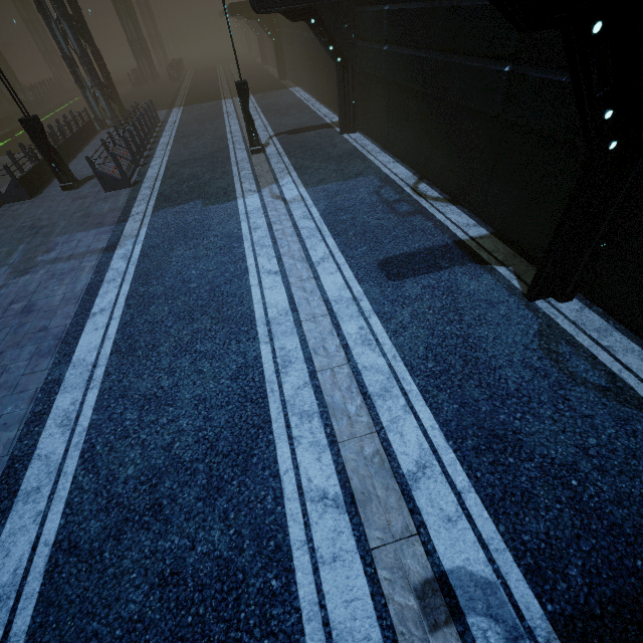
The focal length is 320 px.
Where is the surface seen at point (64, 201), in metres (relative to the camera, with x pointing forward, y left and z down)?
(12.07, 9.64, -4.51)

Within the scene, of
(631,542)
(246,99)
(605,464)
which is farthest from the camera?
(246,99)

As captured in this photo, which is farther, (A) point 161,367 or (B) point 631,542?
(A) point 161,367

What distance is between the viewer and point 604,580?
10.3 feet

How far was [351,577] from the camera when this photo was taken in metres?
3.38

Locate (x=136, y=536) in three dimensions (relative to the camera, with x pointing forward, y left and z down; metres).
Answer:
(3.85, 2.22, 2.57)

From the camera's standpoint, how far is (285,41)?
79.3 ft

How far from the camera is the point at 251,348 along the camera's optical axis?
582cm

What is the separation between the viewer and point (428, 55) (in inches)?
322

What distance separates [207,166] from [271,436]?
12.5 m

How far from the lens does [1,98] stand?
34.4 metres

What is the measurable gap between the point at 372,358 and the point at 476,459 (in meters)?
2.06

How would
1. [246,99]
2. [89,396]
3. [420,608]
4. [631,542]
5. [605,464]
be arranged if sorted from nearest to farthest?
[420,608] < [631,542] < [605,464] < [89,396] < [246,99]

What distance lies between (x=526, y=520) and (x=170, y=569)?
400 centimetres

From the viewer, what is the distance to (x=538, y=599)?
3107 millimetres

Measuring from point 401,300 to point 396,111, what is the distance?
8.20 meters

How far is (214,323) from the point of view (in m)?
6.40

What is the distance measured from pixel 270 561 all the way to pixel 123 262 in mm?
7933

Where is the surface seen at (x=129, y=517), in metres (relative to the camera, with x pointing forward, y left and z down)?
(4.00, 2.40, 2.45)

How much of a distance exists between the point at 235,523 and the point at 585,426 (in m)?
4.62

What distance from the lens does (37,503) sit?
4.24 meters

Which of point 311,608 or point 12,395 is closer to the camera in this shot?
point 311,608

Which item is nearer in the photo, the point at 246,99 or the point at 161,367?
the point at 161,367
